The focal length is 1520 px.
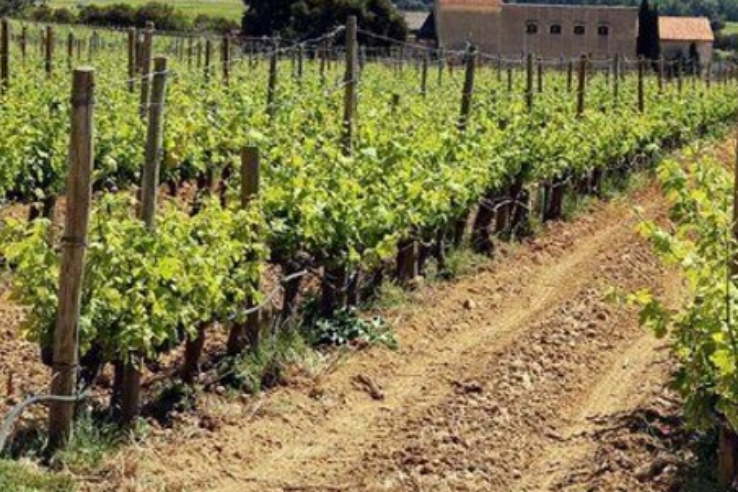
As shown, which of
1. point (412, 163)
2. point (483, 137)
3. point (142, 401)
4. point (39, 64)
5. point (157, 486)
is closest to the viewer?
point (157, 486)

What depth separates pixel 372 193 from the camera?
11193 millimetres

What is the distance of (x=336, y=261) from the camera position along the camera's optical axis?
10.7 metres

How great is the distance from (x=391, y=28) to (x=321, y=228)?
56.4 metres

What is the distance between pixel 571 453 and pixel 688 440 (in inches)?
25.4

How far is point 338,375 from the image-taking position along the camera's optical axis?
9808 mm

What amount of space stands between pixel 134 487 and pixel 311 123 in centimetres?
837

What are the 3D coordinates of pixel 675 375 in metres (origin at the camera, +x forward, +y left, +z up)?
(6.95, -1.40, -0.60)

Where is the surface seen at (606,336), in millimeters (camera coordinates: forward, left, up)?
(11284, -1768, -674)

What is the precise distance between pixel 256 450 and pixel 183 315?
82 centimetres

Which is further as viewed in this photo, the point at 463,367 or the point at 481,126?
the point at 481,126

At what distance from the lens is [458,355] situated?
10617 mm

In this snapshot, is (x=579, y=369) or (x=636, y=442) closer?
(x=636, y=442)

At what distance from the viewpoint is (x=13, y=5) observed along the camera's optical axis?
2866 inches

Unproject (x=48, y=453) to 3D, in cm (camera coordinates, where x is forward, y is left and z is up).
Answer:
(770, 158, -102)

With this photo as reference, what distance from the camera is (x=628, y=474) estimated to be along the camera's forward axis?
776 cm

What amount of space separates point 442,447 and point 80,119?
2548 mm

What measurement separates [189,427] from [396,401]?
1.50 m

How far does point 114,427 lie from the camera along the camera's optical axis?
8.08m

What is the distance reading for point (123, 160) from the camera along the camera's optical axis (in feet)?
46.4

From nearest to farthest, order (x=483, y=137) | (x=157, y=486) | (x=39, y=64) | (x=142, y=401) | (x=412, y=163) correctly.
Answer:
(x=157, y=486), (x=142, y=401), (x=412, y=163), (x=483, y=137), (x=39, y=64)

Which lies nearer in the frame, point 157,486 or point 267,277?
point 157,486

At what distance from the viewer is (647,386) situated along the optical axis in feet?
31.9
